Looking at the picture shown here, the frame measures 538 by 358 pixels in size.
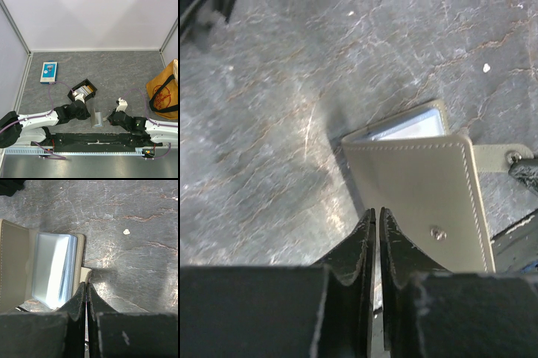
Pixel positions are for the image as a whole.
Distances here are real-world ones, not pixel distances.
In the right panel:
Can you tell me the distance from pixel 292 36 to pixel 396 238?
115 mm

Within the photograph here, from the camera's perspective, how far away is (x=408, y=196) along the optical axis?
0.485 feet

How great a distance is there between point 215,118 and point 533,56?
24.2 cm

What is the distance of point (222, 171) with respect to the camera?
0.152 metres

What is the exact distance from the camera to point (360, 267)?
0.260ft

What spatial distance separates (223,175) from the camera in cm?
15.3

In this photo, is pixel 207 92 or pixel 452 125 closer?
pixel 207 92

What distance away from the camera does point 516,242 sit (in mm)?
281

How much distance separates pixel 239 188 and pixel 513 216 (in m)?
0.243

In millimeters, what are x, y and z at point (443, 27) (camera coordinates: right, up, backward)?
(56, 100, -188)

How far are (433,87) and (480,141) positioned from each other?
64 mm

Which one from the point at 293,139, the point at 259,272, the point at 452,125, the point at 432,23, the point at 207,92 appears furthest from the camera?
the point at 452,125

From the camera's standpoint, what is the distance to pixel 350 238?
0.106m

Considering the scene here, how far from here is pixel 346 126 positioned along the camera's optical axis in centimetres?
17.5

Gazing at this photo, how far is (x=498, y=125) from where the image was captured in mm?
233

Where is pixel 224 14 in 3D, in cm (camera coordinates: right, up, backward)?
(-6.1, 7.5, -13.6)

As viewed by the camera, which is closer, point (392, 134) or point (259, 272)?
point (259, 272)

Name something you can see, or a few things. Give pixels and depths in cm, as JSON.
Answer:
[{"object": "outer cover", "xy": [425, 193], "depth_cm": 13.8}]
